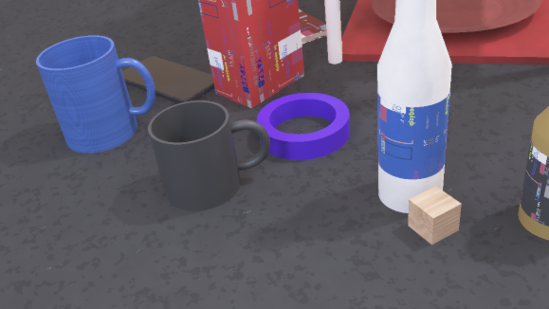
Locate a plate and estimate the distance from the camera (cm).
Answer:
(470, 1), 90.2 cm

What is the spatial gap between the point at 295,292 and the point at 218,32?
1.165 ft

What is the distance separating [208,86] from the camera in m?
0.785

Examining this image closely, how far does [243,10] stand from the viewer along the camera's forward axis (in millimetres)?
673

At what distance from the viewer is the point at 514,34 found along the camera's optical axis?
804mm

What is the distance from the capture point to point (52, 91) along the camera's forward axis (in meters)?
0.657

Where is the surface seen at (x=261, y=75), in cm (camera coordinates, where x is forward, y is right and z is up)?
(73.1, -1.7, 9.8)

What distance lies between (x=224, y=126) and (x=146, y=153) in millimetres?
164

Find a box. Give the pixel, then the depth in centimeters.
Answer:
(252, 32), 69.6 centimeters

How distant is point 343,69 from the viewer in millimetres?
798

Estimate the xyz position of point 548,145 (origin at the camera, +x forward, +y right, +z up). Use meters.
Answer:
(0.461, 0.212, 0.007)

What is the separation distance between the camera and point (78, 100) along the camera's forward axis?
0.656 m

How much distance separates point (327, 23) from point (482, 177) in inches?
12.34

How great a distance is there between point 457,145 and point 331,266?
21.8 cm

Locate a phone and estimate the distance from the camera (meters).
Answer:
(172, 80), 0.813 meters

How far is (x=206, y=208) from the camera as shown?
58.5cm

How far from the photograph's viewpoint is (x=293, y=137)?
632 mm
